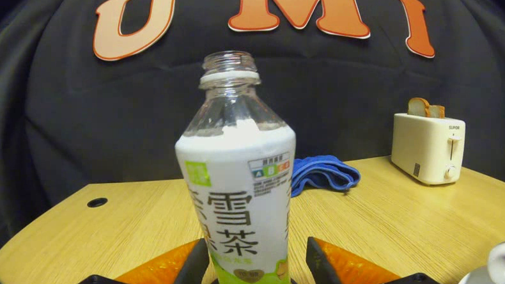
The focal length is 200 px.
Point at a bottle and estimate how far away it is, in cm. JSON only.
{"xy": [237, 142], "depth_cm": 7.9}
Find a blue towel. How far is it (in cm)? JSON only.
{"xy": [319, 171], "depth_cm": 34.8}
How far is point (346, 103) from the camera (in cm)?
43.6
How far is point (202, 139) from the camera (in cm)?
8.1
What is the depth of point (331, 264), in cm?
10.2
